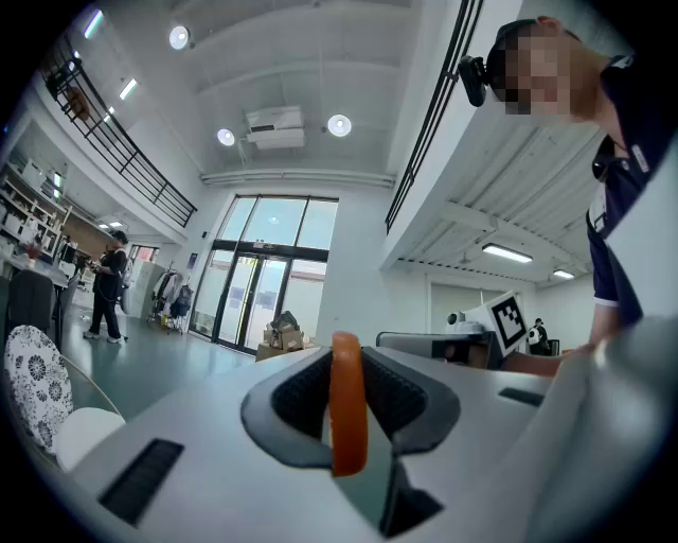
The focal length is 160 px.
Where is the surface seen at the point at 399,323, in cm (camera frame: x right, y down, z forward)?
(122.8, 111.3, 314.8)

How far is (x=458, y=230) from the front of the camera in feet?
6.93

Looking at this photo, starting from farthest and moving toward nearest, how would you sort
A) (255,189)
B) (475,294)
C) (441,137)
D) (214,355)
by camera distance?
(255,189) → (475,294) → (214,355) → (441,137)

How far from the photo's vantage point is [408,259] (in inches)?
134.26

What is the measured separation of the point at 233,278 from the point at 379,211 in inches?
166.46

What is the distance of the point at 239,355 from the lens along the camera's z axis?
2933mm

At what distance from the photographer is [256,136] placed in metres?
3.21

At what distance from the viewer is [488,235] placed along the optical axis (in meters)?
2.01

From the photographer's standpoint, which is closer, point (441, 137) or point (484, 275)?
point (441, 137)

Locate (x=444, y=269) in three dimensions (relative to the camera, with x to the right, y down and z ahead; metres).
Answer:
(2.458, -0.022, 3.434)

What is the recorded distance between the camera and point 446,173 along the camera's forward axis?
3.625ft

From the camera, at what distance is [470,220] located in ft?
5.35

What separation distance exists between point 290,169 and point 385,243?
131.59 inches

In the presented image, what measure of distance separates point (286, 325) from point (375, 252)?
245.5 centimetres

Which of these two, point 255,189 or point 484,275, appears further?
point 255,189

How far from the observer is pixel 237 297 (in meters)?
3.58

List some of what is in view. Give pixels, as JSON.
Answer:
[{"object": "crust", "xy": [346, 408]}]

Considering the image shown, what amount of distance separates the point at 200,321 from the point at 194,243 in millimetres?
2281
